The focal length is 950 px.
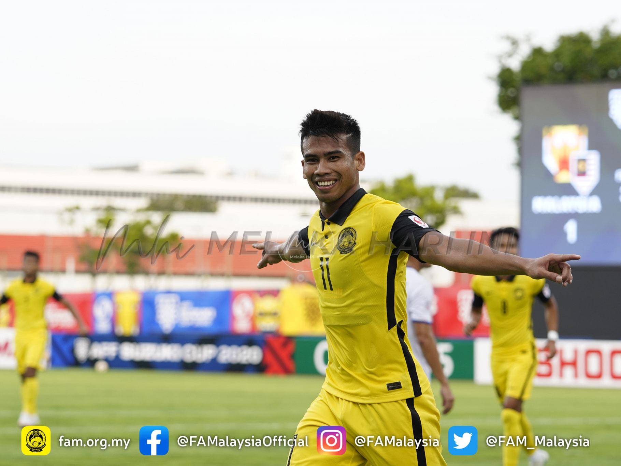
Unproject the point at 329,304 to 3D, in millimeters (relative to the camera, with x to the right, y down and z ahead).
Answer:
(96, 369, 4879)

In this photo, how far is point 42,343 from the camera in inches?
563

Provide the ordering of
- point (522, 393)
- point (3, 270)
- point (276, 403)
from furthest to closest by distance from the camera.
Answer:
point (3, 270), point (276, 403), point (522, 393)

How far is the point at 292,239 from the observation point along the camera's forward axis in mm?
5683

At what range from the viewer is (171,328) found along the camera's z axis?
32445 mm

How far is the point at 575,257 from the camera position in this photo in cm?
385

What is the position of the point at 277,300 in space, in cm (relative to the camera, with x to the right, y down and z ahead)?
(-108, 220, 3073)

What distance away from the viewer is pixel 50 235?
228ft

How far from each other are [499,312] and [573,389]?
40.8ft

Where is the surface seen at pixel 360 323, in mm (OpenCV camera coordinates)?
(252, 455, 4751)

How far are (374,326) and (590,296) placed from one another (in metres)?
21.7

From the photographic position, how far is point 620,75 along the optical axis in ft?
136

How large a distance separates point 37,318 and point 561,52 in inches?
1329

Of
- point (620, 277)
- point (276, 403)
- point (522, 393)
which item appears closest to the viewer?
point (522, 393)

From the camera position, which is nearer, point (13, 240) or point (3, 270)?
point (3, 270)

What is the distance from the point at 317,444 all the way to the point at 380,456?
33 centimetres

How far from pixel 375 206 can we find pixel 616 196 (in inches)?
767

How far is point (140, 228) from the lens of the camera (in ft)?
168

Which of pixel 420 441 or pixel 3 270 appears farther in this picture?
pixel 3 270

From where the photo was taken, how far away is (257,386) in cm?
2138

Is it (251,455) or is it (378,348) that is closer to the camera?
(378,348)

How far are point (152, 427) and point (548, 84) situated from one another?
1717 cm

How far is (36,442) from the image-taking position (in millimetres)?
10461
